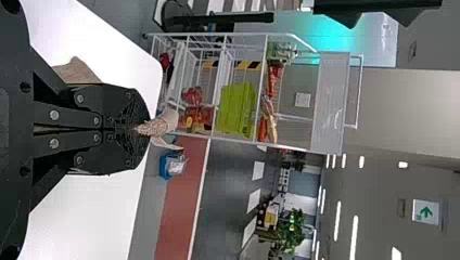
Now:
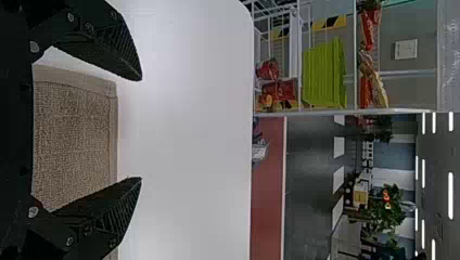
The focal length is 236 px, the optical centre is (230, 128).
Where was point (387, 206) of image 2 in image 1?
[291, 228]
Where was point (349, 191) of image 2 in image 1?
[263, 212]
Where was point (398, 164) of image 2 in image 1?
[307, 191]
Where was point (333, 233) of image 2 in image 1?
[242, 251]
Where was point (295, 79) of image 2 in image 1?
[214, 107]
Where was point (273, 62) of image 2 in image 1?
[198, 89]
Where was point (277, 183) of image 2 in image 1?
[192, 198]
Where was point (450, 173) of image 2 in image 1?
[339, 202]
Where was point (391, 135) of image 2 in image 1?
[303, 166]
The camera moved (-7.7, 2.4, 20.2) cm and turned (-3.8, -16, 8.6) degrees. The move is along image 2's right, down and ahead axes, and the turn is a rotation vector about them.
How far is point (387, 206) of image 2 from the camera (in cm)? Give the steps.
In image 1: (291, 228)
Lens distortion: small
Corrected for the turn = (291, 228) rotated by (3.8, 16, -8.6) degrees = (381, 205)
Disparity in x = 381 - 387 = -6 px, too small to triangulate
Estimated depth: about 744.6 cm
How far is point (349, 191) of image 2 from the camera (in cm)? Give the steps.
In image 1: (263, 212)
Lens distortion: small
Corrected for the turn = (263, 212) rotated by (3.8, 16, -8.6) degrees = (346, 190)
Disparity in x = 346 - 349 = -3 px, too small to triangulate
Estimated depth: about 790.2 cm
